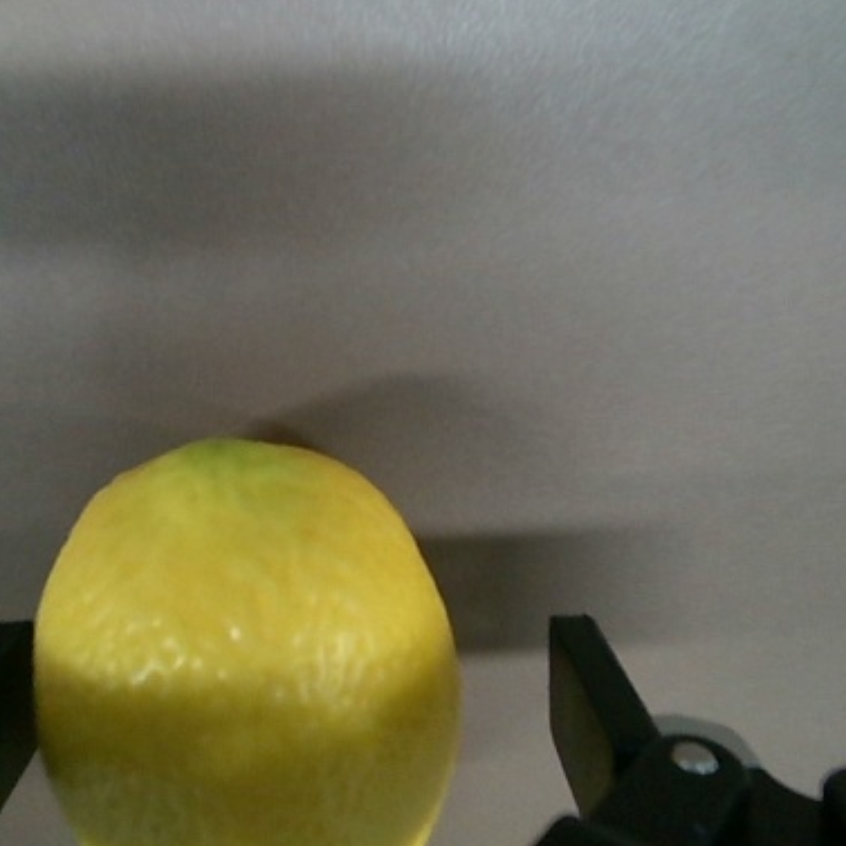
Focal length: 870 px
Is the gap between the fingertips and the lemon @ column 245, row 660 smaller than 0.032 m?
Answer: No
